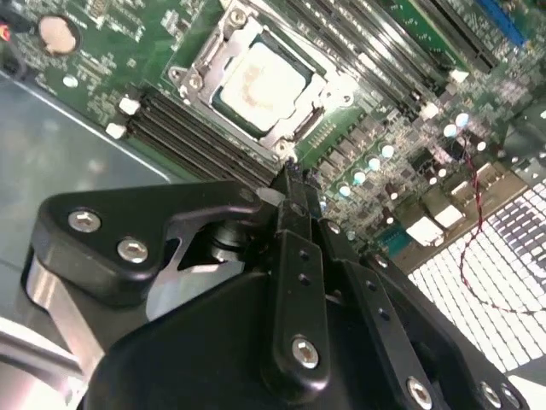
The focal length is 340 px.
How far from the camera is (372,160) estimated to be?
0.232 m

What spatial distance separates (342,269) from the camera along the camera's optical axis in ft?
0.324

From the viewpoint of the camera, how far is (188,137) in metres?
0.232

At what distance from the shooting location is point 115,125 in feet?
0.706

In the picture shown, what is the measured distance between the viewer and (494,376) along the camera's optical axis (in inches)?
3.26

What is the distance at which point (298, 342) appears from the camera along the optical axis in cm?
6.4

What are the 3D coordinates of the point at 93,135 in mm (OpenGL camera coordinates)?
(-119, 46, -226)

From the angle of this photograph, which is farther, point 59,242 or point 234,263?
point 234,263

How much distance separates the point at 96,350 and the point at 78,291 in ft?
0.042

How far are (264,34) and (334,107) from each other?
6.3cm

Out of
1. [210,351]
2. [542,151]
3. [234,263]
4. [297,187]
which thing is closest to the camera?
[210,351]

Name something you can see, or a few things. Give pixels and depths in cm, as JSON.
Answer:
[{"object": "cpu cover", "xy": [198, 60], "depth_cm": 20.2}]

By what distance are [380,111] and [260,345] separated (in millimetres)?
192

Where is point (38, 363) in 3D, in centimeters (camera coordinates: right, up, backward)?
(-8.8, -6.1, -12.7)

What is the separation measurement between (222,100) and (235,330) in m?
0.175

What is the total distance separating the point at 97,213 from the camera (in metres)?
0.073

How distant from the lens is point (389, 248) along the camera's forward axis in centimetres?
27.3

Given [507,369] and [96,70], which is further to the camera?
[96,70]
